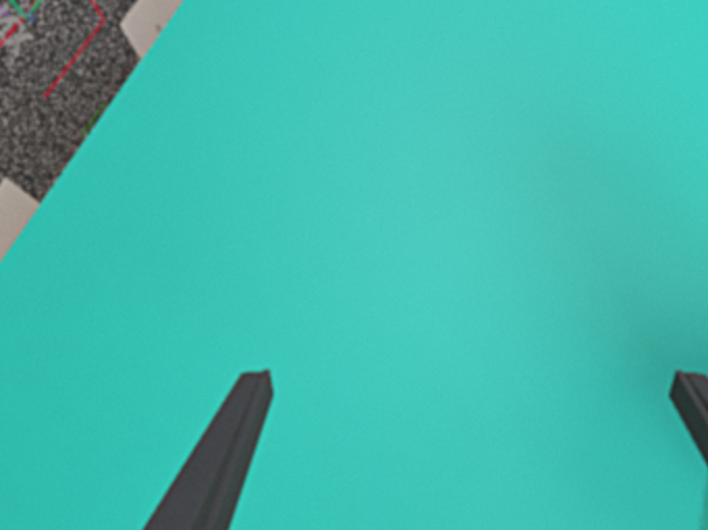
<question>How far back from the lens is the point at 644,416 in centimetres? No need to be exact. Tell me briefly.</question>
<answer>17 cm.</answer>
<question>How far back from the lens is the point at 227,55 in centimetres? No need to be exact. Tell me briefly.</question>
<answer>23 cm.</answer>
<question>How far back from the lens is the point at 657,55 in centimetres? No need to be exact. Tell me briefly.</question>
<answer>22 cm.</answer>
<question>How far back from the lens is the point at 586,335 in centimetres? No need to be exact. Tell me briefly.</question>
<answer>18 cm.</answer>
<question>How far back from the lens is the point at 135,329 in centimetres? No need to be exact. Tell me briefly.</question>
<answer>19 cm.</answer>
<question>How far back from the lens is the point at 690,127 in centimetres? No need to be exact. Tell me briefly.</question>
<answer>20 cm.</answer>
